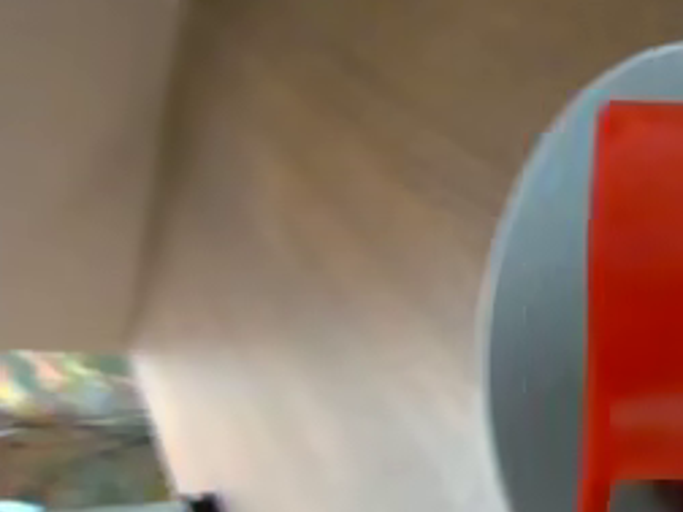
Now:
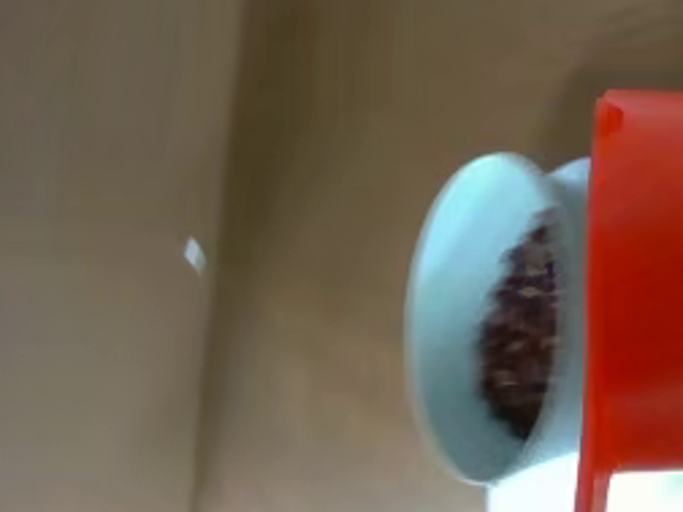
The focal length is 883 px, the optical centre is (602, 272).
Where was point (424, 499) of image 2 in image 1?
[431, 405]
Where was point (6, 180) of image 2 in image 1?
out of view
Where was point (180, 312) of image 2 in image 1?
[138, 47]
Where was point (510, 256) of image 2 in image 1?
out of view
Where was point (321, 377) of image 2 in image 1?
[306, 187]
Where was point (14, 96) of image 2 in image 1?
out of view
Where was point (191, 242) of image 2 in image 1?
out of view
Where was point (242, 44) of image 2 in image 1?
out of view
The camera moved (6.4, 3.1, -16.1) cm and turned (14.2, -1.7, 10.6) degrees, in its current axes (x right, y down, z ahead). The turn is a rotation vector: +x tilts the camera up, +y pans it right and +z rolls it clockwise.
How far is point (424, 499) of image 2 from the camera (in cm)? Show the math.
Match in image 1: (431, 405)
Lens distortion: small
With the camera's turn undone = (431, 405) rotated by (-14.2, 1.7, -10.6) degrees = (497, 670)
Disparity in y = 670 - 499 = 171 px
Pixels from centre = 670 - 272 = 398 px
Depth = (focal length * move down - pixels from centre * move ahead) / disparity = (883 * 3.1 - 398 * (-16.1)) / 171 = (2737.3 - (-6407.8)) / 171 = 9145.1 / 171 = 53.5 cm
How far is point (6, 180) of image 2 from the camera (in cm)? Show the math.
Match in image 1: out of view, so can't triangulate
Estimated depth: about 92.6 cm
